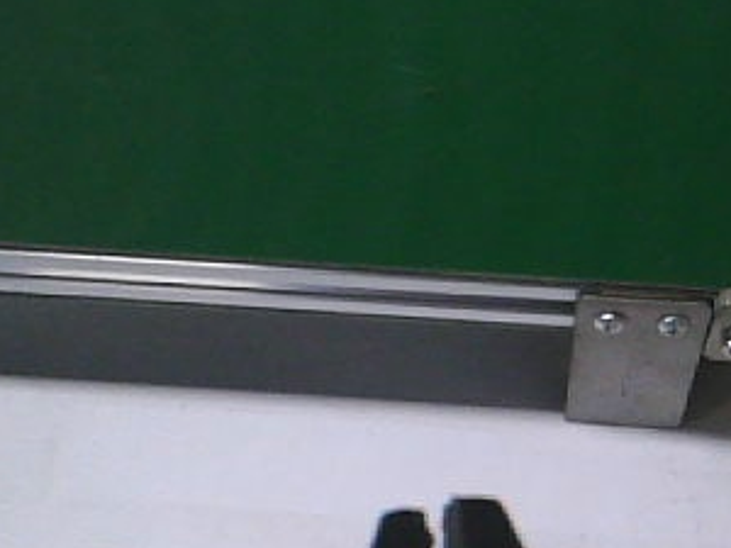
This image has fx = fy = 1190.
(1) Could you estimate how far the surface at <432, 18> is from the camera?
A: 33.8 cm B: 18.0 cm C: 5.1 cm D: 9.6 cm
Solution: A
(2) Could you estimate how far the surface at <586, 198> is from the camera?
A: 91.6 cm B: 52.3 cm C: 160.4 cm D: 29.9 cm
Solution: D
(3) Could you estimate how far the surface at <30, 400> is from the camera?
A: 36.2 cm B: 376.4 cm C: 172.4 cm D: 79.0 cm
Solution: A
